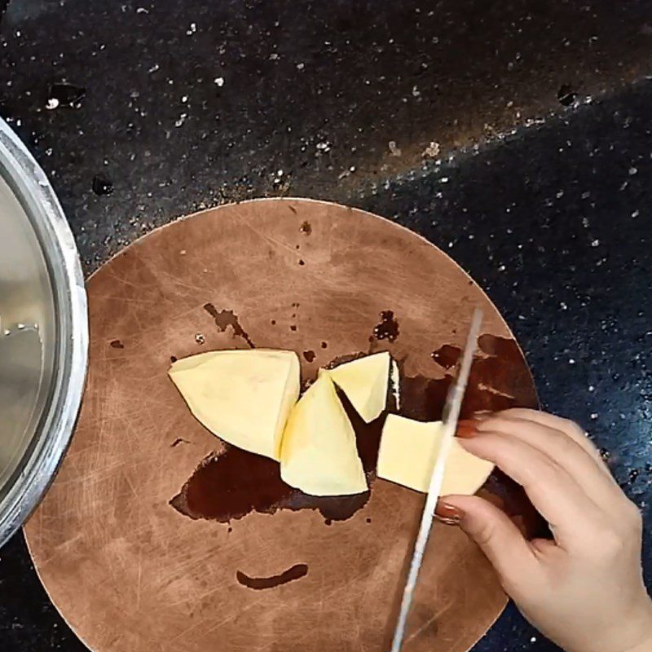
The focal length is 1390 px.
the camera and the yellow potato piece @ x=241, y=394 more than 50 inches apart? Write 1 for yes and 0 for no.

0

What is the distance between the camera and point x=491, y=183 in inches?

32.2 inches

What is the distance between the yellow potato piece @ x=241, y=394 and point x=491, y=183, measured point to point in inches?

8.0 inches

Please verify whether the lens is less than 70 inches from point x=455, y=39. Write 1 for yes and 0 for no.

1

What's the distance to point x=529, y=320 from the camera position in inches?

32.3 inches

